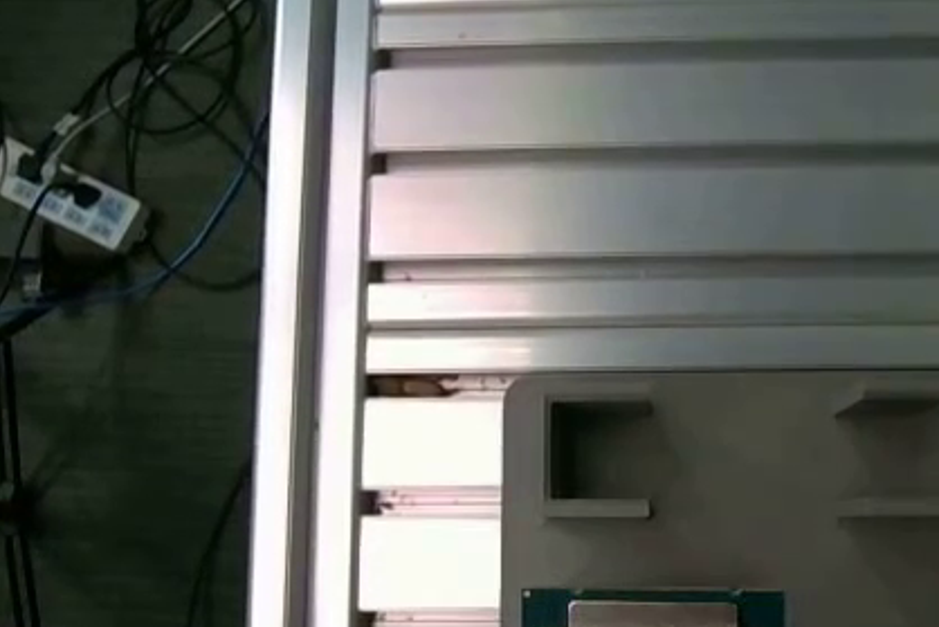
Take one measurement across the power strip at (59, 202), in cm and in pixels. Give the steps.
True span ≈ 7.5 cm
Edges: (51, 221), (75, 170)
Span in pixels = √((75 - 51)² + (221 - 170)²) = 56 px
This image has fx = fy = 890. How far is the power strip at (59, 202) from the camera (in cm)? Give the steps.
Depth = focal length × true span / span in pixels = 890 × 7.5 / 56 = 119.2 cm
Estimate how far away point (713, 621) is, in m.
0.16
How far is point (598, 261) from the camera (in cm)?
30.8
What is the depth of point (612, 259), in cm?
30.8
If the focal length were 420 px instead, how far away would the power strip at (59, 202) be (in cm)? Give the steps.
Depth = focal length × true span / span in pixels = 420 × 7.5 / 56 = 56.2 cm
